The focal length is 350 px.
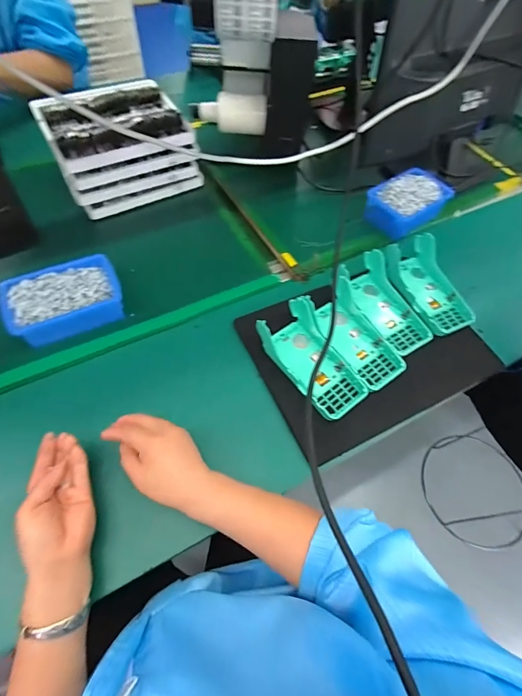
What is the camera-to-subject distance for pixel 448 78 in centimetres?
57.4

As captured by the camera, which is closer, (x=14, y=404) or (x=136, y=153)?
(x=14, y=404)

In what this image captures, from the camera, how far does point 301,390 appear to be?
49.8 centimetres

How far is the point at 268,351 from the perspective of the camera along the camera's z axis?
1.650 ft

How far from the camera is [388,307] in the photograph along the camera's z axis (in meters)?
0.573

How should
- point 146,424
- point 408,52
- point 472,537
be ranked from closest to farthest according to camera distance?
point 146,424 < point 408,52 < point 472,537

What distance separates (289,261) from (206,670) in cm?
53.6

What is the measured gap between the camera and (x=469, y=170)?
0.788m

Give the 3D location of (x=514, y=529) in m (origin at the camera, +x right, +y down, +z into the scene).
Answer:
(0.816, 0.586, 1.125)

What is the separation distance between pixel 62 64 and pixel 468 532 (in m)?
1.757

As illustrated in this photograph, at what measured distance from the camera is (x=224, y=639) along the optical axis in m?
0.287

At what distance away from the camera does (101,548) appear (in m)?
0.394

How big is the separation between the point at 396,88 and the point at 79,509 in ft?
2.458

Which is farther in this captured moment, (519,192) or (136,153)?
(519,192)

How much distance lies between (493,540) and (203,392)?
1.194 m

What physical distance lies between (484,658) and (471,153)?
2.936 ft

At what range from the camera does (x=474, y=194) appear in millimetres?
726

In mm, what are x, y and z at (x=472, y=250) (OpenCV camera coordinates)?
(479, -222, 793)

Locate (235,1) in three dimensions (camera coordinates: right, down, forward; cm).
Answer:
(-3.4, -46.6, 47.0)

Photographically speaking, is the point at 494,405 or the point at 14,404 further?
the point at 494,405

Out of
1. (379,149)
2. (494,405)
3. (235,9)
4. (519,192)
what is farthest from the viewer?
(494,405)

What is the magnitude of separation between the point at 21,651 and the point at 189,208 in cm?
65.9

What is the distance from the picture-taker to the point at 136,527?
410mm
